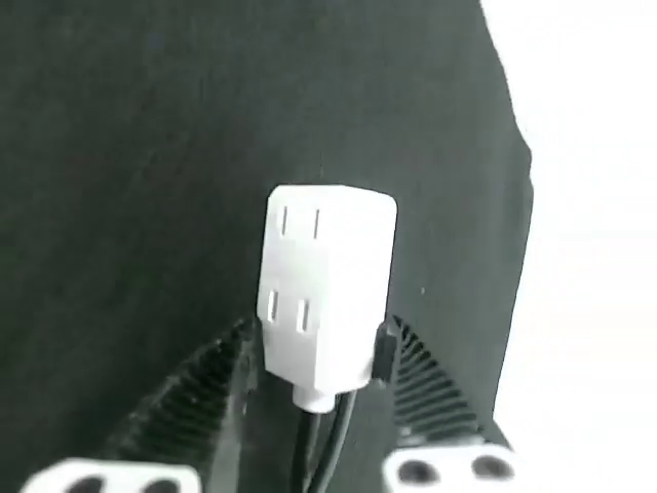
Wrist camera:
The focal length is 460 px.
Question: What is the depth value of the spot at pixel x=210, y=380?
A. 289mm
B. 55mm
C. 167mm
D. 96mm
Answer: D.

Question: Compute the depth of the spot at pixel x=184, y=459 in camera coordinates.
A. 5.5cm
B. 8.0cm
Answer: B.

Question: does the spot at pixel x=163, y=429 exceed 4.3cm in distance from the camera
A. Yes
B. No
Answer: A.

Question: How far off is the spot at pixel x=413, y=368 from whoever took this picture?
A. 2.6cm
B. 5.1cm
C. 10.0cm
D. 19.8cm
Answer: C.

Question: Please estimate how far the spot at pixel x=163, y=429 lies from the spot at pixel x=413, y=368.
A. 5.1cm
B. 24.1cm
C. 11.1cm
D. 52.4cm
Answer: A.

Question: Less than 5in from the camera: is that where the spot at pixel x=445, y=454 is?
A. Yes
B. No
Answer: A.

